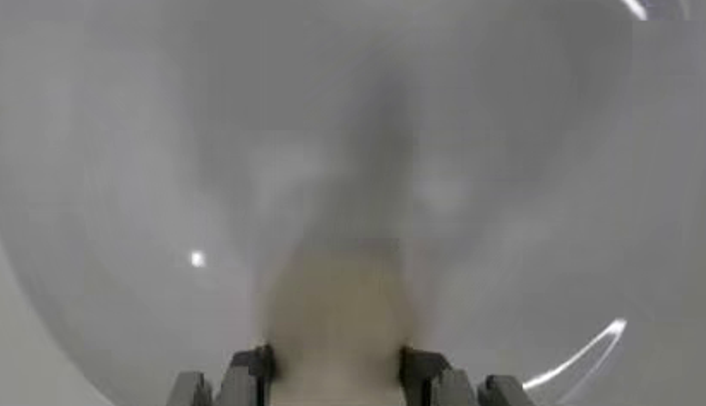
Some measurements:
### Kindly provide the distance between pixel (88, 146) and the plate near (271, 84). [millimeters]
Measured in 3D, the distance from pixel (88, 146) to the plate near (271, 84) is 86mm.

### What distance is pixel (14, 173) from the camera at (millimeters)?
The camera is separated from pixel (14, 173) by 231mm.

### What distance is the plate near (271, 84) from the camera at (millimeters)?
The depth of the plate near (271, 84) is 251mm.

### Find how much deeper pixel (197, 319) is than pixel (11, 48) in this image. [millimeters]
The range offset of pixel (197, 319) beyond pixel (11, 48) is 34mm.

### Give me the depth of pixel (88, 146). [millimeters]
The distance from the camera to pixel (88, 146) comes out to 242mm.

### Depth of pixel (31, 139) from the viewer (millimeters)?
The scene depth at pixel (31, 139) is 233mm.

